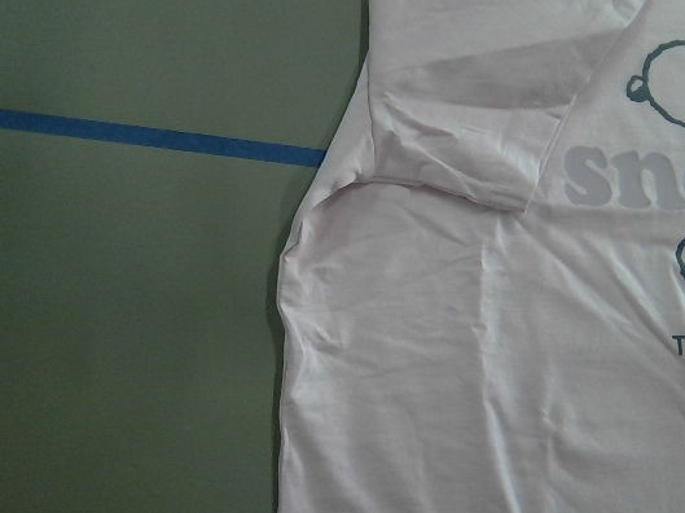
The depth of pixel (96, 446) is 10.6 inches.
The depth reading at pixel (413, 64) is 12.8 inches.
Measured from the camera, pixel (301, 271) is 11.5 inches away.
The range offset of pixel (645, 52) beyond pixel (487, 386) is 2.0 inches.
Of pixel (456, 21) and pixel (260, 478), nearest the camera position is pixel (260, 478).
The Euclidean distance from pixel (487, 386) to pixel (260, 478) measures 4.5 inches.
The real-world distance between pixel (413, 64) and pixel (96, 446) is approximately 9.7 inches.
